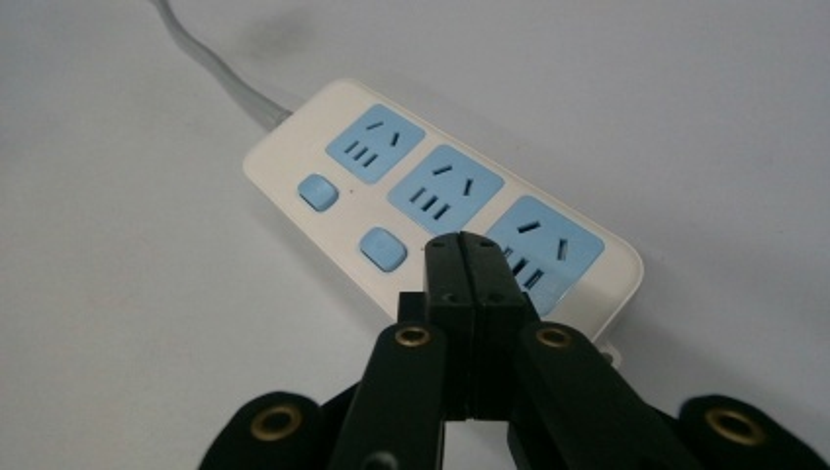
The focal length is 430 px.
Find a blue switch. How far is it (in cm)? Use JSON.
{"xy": [382, 247], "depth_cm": 15.6}
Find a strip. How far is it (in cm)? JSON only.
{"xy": [323, 147], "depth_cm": 18.9}
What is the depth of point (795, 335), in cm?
14.0
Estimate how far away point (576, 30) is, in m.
0.223
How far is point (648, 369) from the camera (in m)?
0.145
